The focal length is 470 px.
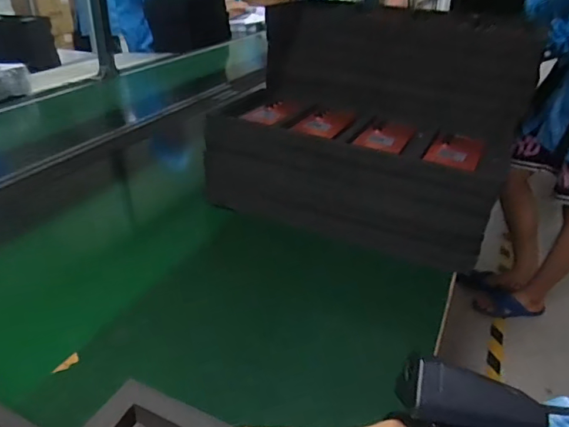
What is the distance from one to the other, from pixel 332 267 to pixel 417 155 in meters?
0.269

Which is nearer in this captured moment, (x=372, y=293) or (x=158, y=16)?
(x=372, y=293)

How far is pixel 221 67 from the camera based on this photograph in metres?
2.587

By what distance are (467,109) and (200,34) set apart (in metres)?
1.822

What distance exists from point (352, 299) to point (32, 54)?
2246 millimetres

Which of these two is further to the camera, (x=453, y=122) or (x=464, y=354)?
(x=464, y=354)

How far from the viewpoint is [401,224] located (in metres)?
0.784

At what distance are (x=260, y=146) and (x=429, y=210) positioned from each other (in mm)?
306

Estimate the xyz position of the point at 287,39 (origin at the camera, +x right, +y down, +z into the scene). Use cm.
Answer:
(0.0, -32.5, 93.5)

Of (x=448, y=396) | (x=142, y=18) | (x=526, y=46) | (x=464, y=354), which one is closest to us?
(x=448, y=396)

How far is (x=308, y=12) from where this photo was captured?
0.918 meters

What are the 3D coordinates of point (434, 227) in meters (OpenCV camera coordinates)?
(0.228, 0.025, 0.744)

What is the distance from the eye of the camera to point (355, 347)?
2.951 feet

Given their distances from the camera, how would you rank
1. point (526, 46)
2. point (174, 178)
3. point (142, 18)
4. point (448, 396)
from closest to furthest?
point (448, 396) → point (526, 46) → point (174, 178) → point (142, 18)

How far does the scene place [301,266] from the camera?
922 millimetres

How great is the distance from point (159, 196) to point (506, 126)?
1630 millimetres

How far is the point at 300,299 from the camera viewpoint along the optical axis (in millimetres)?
939

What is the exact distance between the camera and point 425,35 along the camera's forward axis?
3.022 ft

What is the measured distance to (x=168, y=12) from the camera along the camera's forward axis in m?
2.266

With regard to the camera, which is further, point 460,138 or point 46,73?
point 46,73

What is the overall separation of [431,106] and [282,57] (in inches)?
11.61

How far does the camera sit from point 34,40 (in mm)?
2343

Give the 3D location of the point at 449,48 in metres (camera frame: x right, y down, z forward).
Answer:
(0.289, -0.287, 0.903)
